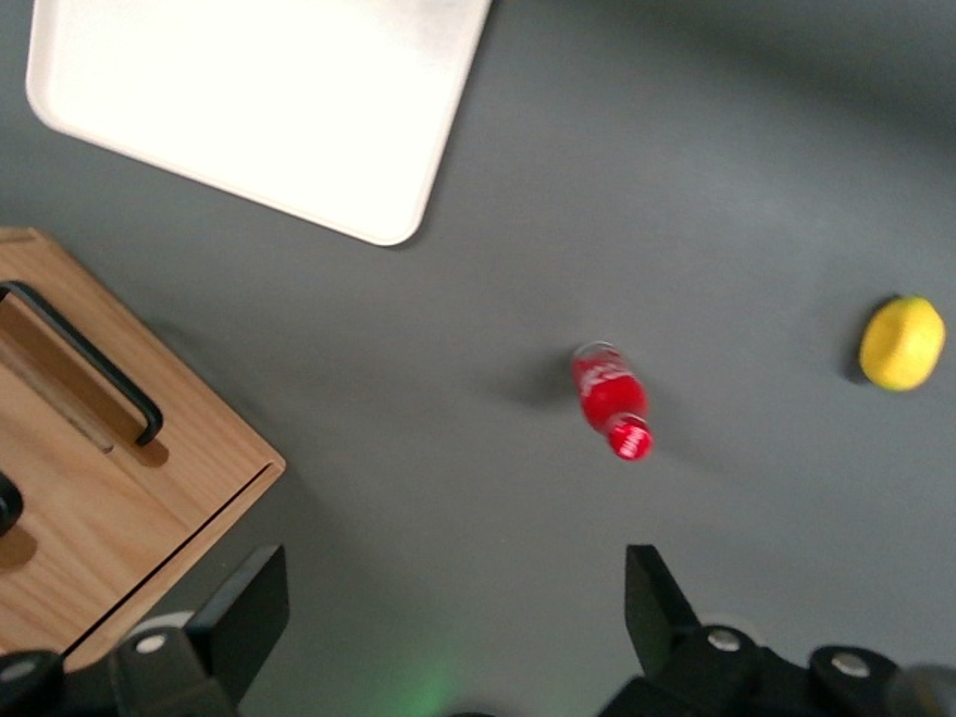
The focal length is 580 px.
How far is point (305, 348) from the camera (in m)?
0.58
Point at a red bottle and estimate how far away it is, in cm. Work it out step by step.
Pixel: (613, 395)
Endpoints: (586, 415), (641, 387)
Apparent size = √((641 - 586)² + (415 - 387)²) = 62 px
Real size ≈ 4.9 cm
Depth = focal length × real size / apparent size = 580 × 4.9 / 62 = 45.8 cm
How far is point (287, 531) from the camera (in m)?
0.64
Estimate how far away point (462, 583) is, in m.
0.65
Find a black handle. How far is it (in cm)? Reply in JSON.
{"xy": [24, 292], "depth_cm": 44.9}
